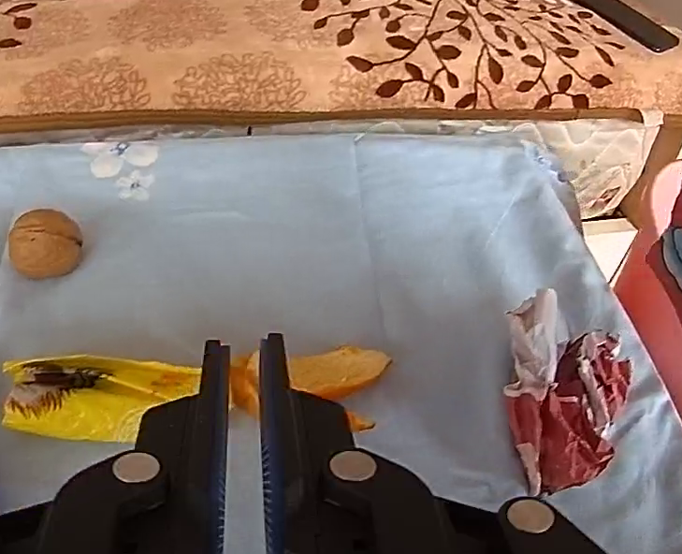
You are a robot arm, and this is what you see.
The surface at [642, 133] vs the surface at [35, 215]: how much deeper into the scene is the first? Tell me briefly. -> 33.9 centimetres behind.
If you measured from the camera, would the surface at [173, 333] or the surface at [305, 232] be closer? Tell me briefly. -> The surface at [173, 333] is the nearer one.
Report the depth value at the surface at [555, 251]. Tell me briefly. -> Depth: 32.9 centimetres.
Relative to the camera, is the surface at [369, 65] farther off than the surface at [558, 414]? -> Yes.
